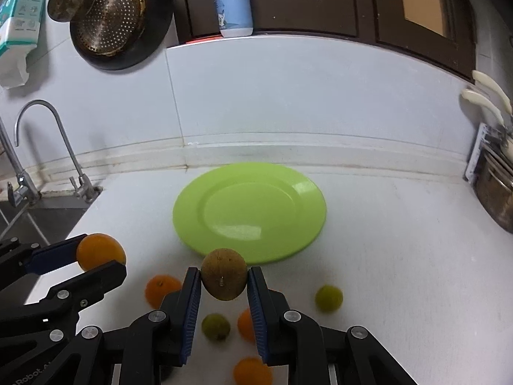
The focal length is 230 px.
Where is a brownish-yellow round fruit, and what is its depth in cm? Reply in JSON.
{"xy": [223, 268], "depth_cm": 11.1}
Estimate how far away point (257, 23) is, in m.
0.319
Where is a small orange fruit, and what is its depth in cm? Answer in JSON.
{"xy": [96, 249], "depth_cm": 13.2}
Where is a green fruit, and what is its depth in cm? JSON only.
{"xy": [215, 325], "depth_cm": 18.7}
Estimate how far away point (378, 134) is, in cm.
35.7
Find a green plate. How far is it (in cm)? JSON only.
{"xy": [262, 210], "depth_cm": 32.6}
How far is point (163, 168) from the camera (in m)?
0.476
